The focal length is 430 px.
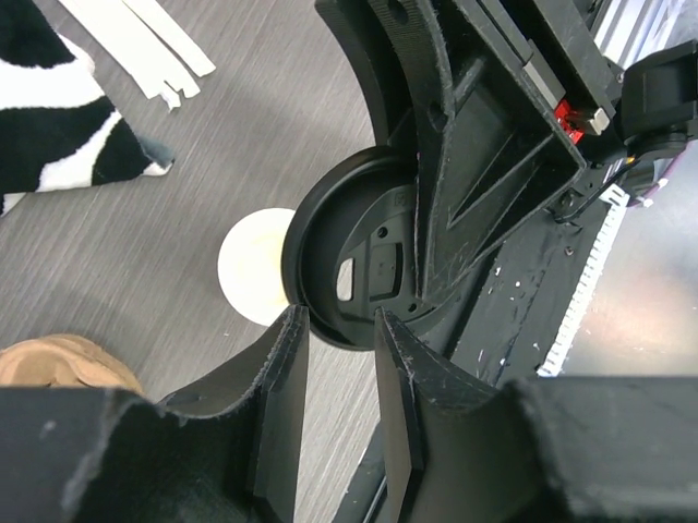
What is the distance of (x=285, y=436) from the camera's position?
0.089m

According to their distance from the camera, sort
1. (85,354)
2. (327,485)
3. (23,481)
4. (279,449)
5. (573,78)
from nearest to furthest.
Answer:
(23,481) < (279,449) < (573,78) < (85,354) < (327,485)

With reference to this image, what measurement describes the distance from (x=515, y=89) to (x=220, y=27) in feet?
1.193

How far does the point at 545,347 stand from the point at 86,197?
48.4 cm

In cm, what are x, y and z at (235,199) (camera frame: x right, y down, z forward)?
(-10.8, -6.0, 40.3)

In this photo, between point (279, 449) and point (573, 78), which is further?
point (573, 78)

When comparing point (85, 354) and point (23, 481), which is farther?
point (85, 354)

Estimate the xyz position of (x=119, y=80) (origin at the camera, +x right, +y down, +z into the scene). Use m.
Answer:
(-0.208, -0.166, 0.382)

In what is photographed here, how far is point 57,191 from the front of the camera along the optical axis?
1.205 ft

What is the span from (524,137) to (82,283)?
0.372 metres

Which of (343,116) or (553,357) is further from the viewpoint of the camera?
(553,357)

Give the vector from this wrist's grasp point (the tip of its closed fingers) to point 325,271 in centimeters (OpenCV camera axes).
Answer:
(-0.6, -1.5, 0.7)

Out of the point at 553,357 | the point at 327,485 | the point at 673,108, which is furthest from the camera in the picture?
the point at 553,357

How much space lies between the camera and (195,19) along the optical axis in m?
0.399

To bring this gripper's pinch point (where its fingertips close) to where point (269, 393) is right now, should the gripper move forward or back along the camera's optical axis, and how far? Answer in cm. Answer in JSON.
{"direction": "back", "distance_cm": 7.5}

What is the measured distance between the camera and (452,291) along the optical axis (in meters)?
0.180

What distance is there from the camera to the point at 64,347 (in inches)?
12.05

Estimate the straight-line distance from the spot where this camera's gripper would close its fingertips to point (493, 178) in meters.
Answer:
0.077

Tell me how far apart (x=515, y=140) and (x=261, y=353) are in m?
0.121

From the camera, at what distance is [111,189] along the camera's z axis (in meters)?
0.378

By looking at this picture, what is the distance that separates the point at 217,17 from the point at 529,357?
18.60 inches

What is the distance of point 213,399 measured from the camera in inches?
2.77

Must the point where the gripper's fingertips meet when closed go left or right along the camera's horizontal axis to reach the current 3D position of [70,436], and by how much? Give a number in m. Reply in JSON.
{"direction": "left", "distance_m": 0.017}

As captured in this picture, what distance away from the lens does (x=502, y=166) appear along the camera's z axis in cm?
15.9

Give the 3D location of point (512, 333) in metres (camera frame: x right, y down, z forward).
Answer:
(0.177, 0.077, 0.467)

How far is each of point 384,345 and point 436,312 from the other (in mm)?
82

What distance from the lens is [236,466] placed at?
55 mm
